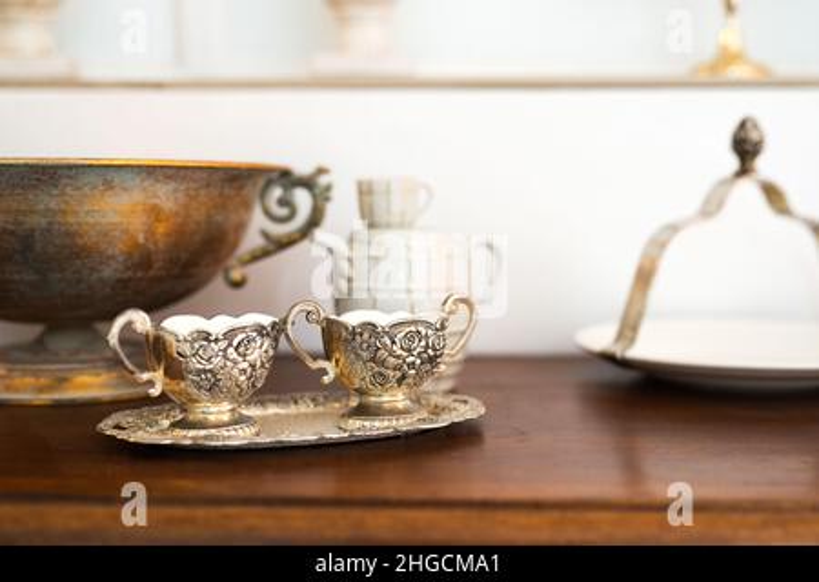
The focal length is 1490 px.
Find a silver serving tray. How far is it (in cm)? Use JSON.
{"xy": [286, 421], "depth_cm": 98.9}
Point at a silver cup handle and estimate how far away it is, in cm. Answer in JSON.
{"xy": [142, 330], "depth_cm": 93.4}
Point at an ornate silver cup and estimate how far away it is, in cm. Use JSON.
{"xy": [383, 357], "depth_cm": 95.4}
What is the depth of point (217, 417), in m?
0.941
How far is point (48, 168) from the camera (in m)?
1.013
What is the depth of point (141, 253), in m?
1.061
